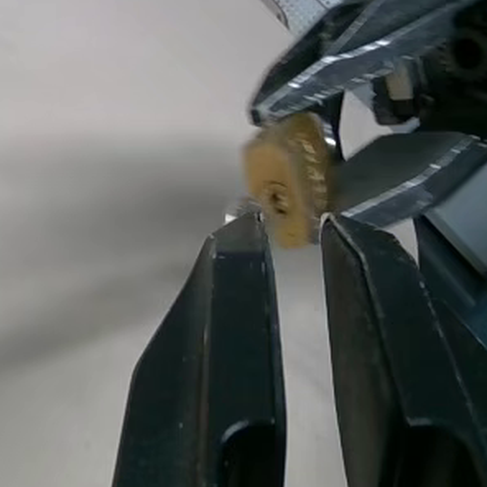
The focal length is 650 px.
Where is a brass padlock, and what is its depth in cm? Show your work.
Pixel: (288, 155)
Opposite edges: (287, 119), (287, 245)
Size in the image = 245 - 119 = 126 px
True size: about 2.6 cm
Distance = focal length * true size / size in the image = 650 * 2.6 / 126 = 13.4 cm
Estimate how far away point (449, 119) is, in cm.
17.6
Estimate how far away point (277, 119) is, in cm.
12.6
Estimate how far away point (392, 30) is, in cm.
13.7
